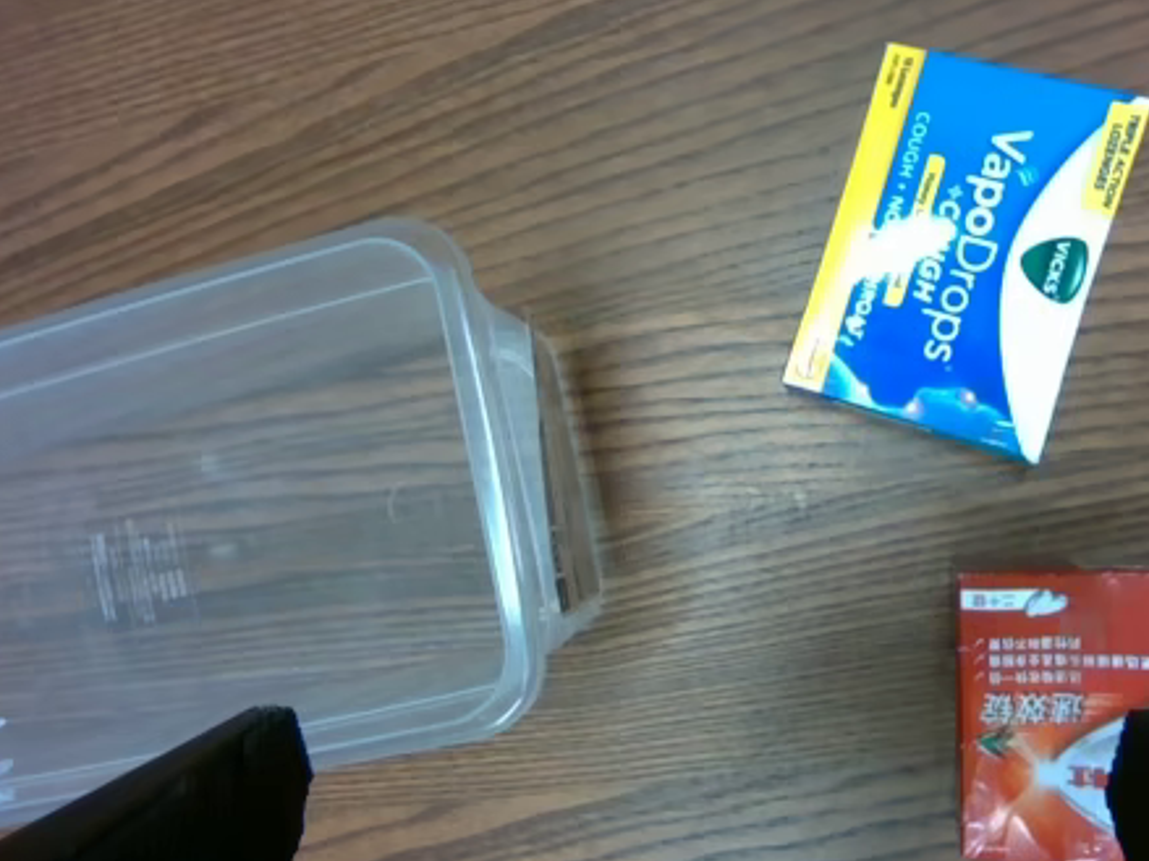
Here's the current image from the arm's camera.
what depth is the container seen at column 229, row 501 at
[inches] 13.2 in
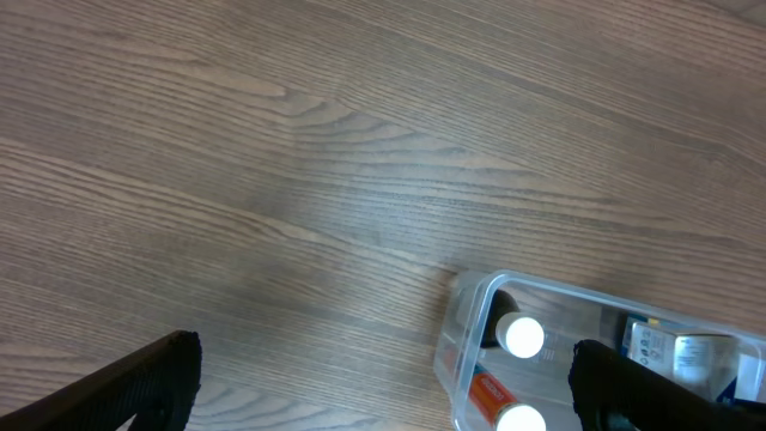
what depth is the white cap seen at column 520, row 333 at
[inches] 11.1 in
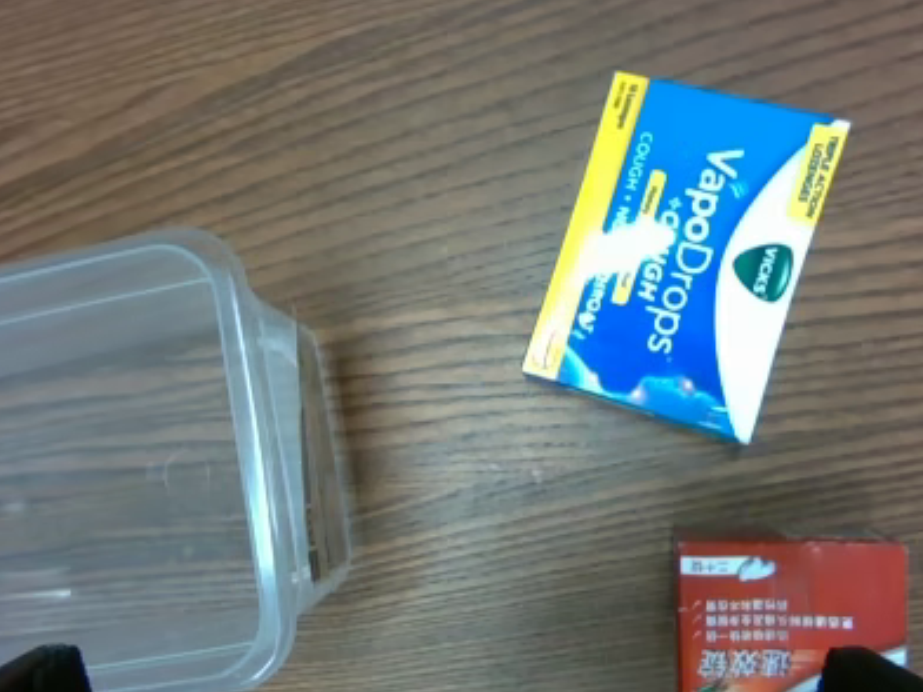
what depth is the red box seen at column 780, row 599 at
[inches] 9.8 in
